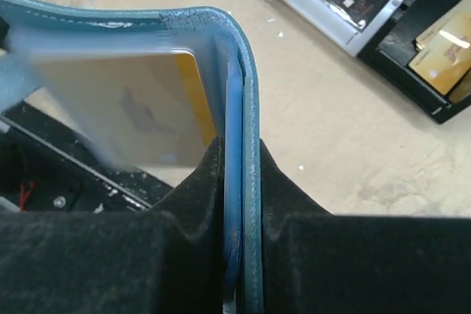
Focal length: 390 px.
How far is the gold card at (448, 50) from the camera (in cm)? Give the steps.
Actual size ≈ 5.4 cm
Edge pixels: (433, 36), (468, 68)
Size in the image = √((468 − 433)² + (68 − 36)²) = 47 px
Depth = focal length × actual size ÷ size in the image = 390 × 5.4 ÷ 47 = 44.8 cm
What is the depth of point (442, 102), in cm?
41.1
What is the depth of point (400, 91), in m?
0.458
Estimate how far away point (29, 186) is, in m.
0.491
